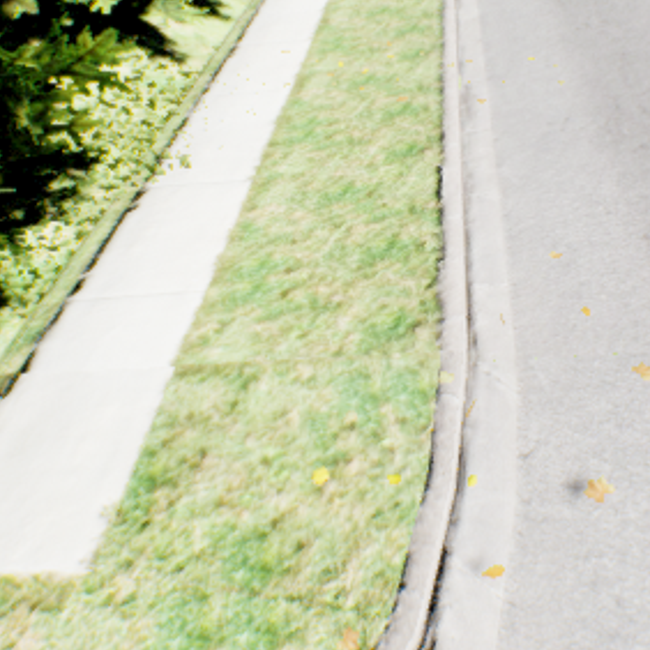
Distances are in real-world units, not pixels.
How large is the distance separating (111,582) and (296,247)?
301 cm

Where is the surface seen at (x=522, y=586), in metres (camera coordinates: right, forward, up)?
(1.03, 3.93, -1.31)

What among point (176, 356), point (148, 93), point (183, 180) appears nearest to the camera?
point (176, 356)

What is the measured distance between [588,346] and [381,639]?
7.90ft

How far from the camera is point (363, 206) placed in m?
6.74

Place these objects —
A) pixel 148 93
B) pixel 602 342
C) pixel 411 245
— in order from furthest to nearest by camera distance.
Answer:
pixel 148 93 → pixel 411 245 → pixel 602 342

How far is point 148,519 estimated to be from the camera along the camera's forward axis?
4633 millimetres

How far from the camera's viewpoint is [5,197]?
7.84 m

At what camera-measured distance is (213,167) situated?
783 centimetres

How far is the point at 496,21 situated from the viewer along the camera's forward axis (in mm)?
10096

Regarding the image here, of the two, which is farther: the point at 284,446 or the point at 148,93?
the point at 148,93

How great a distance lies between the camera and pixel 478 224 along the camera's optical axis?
21.0ft

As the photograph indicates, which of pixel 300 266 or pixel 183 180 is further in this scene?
pixel 183 180

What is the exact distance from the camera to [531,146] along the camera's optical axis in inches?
286

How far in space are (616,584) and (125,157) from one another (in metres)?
6.69

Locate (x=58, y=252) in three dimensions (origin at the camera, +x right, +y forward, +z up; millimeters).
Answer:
(-2429, 7179, 734)

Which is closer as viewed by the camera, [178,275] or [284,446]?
[284,446]

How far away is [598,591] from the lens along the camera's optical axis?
12.6 ft

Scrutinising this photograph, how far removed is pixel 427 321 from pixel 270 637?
7.68 ft

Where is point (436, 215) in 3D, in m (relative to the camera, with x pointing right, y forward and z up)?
(1.01, 6.42, 0.99)

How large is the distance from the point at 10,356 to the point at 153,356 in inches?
45.2

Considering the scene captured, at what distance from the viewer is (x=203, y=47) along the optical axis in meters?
10.8

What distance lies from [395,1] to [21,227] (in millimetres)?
6876
